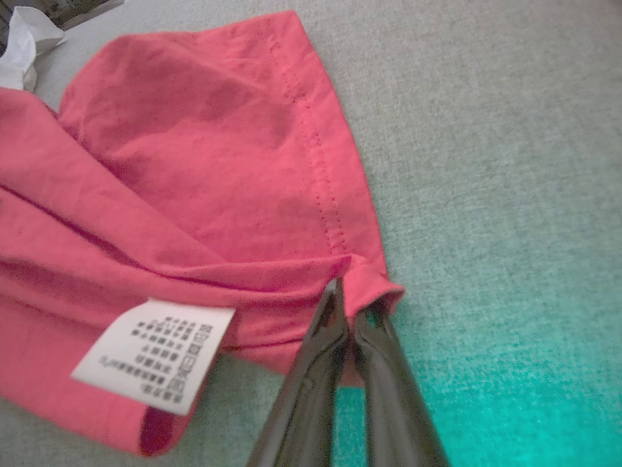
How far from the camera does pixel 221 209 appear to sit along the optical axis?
127 millimetres

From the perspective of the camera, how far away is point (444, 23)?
148 mm

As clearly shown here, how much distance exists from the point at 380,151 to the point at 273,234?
50 mm

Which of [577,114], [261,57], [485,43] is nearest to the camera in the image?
[577,114]

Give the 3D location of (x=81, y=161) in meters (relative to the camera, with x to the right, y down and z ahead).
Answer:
(-0.094, -0.030, 0.143)

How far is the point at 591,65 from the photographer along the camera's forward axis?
0.375ft

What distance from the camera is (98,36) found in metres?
0.222

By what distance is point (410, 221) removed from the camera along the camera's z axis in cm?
10.3

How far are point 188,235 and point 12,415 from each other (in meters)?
0.090

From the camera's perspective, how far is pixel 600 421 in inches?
2.67

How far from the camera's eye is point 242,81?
14.8cm

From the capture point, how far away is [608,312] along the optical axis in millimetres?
76

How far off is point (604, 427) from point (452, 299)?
49 millimetres

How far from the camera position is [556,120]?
10.7 cm

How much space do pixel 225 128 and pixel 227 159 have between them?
18 millimetres

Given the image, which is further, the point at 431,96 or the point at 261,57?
the point at 261,57

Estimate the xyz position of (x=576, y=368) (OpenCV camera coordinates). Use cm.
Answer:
(7.0, 3.5, 7.4)

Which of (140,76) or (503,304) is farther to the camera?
(140,76)

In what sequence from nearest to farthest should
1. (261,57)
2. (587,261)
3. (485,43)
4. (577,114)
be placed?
(587,261)
(577,114)
(485,43)
(261,57)

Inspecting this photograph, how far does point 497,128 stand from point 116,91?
6.33 inches

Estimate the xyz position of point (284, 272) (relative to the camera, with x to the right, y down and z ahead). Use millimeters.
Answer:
(-9, 13, 107)

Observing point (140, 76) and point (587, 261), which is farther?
point (140, 76)
